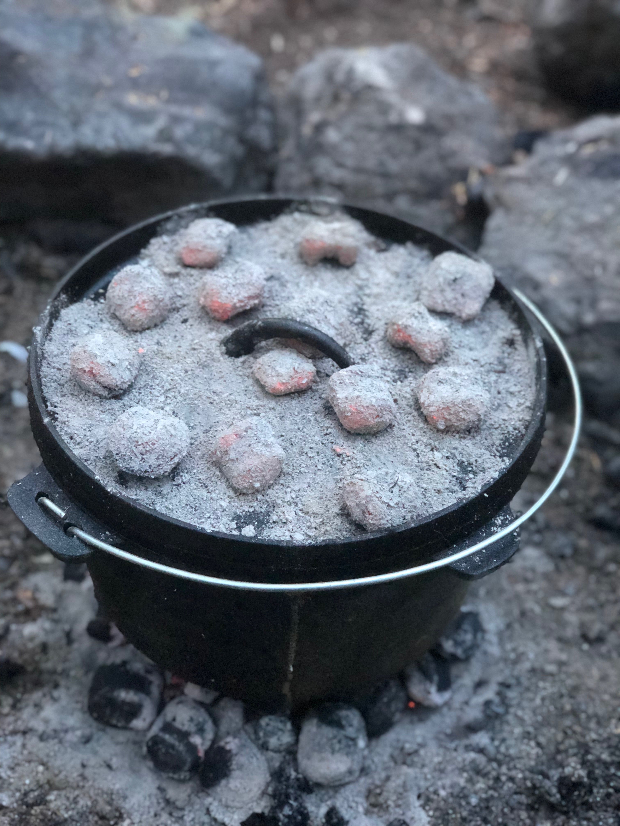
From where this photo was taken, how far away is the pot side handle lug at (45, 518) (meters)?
Depth: 0.558 m.
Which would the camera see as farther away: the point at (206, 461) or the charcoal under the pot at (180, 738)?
The charcoal under the pot at (180, 738) is the farther one.
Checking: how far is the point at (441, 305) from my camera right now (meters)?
Its depth is about 0.645 m.
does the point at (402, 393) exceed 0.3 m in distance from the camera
Yes
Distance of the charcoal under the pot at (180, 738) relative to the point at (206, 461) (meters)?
Just about 0.219 m.
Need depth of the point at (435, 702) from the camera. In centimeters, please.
It's roughly 72.1 cm from the lens.
